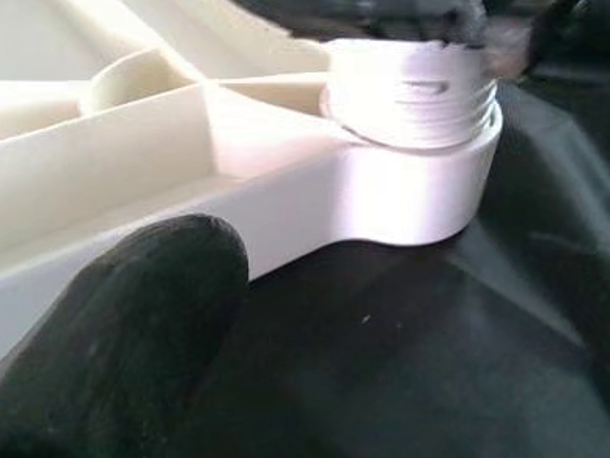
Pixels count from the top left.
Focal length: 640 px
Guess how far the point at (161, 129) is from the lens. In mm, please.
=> The camera is 173 millimeters from the point at (161, 129).
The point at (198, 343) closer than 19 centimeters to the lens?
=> yes
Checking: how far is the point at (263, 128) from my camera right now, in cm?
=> Estimated at 17.4 centimeters.
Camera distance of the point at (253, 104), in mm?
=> Roughly 171 millimeters.
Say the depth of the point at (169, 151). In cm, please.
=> Maybe 17.7 centimeters.
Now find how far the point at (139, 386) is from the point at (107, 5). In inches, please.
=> Somewhere around 7.6 inches.
